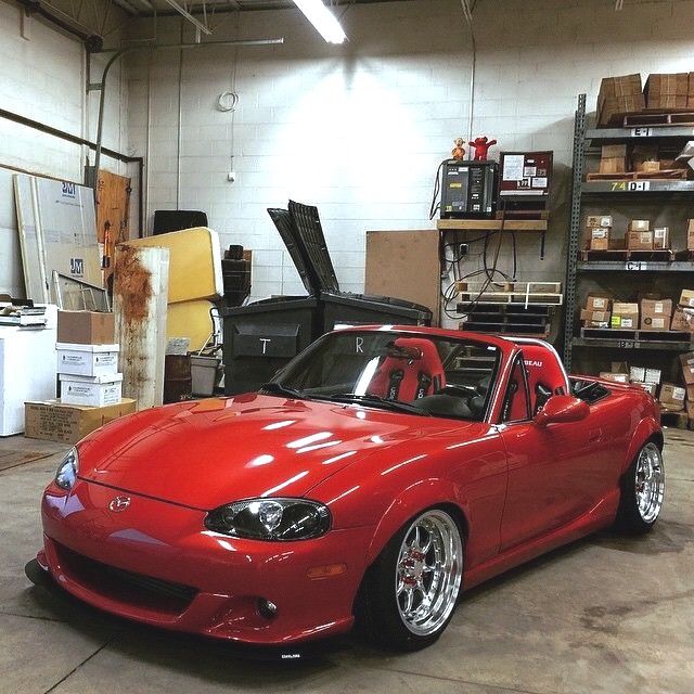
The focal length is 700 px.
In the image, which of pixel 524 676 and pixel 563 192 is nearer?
pixel 524 676

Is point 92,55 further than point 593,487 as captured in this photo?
Yes

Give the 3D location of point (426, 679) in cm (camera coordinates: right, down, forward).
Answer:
(24, 100, 211)

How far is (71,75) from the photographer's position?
9102 mm

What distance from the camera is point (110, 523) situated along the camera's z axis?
2074 millimetres

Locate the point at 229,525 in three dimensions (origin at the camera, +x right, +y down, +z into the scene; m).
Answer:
(-0.33, 0.50, 1.98)

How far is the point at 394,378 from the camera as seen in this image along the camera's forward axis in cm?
313

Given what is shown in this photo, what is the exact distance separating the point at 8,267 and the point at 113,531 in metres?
6.80

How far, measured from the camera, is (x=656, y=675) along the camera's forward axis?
2242mm

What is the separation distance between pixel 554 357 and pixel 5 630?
2533 millimetres

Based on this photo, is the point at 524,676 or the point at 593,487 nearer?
the point at 524,676

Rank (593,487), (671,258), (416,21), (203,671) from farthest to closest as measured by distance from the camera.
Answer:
(416,21) → (671,258) → (593,487) → (203,671)

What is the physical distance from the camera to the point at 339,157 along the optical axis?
9406mm

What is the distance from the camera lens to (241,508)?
6.57 ft

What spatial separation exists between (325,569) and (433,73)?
27.3ft

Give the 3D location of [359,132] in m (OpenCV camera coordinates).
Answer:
(0.17, -2.85, 9.35)

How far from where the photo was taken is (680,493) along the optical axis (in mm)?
4730

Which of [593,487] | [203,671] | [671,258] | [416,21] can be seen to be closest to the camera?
[203,671]

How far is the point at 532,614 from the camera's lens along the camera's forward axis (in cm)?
266

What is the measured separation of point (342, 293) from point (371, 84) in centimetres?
380

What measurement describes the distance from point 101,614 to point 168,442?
1.87 feet

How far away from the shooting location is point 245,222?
9711mm

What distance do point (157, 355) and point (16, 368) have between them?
1233mm
